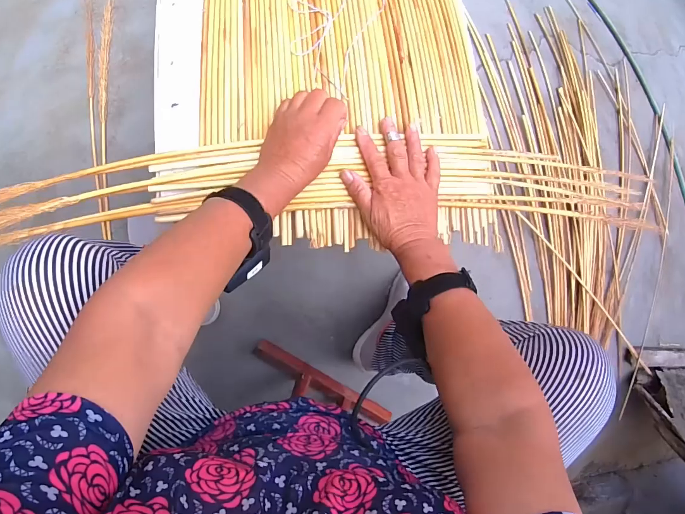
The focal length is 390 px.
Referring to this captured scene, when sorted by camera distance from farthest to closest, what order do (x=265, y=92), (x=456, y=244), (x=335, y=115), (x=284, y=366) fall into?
(x=456, y=244), (x=284, y=366), (x=265, y=92), (x=335, y=115)

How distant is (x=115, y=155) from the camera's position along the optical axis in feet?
2.071

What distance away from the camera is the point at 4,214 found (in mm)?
378

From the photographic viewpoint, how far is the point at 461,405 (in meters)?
0.300

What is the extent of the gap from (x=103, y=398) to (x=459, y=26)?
23.72 inches

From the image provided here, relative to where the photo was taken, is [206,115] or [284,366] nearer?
[206,115]

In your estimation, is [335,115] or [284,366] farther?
[284,366]

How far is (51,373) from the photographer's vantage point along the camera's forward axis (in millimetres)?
174

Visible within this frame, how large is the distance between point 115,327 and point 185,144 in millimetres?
301

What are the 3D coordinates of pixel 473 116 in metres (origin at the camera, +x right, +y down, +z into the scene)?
(0.186, -0.197, 0.498)

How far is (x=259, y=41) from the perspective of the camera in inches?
17.15

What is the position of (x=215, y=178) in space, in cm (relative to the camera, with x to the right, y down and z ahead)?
(-14.6, -9.5, 43.8)

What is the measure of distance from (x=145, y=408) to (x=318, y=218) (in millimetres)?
306

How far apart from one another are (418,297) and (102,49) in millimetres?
735

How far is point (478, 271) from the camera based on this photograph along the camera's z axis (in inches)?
31.98

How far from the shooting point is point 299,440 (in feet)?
0.924

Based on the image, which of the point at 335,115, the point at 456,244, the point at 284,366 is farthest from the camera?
the point at 456,244

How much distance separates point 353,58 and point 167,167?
270 millimetres

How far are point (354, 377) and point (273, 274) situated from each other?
0.846ft

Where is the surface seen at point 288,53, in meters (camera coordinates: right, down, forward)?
(-0.057, -0.258, 0.442)

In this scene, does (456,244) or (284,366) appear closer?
(284,366)

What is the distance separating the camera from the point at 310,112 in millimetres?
400

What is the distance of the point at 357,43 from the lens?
45.5 centimetres
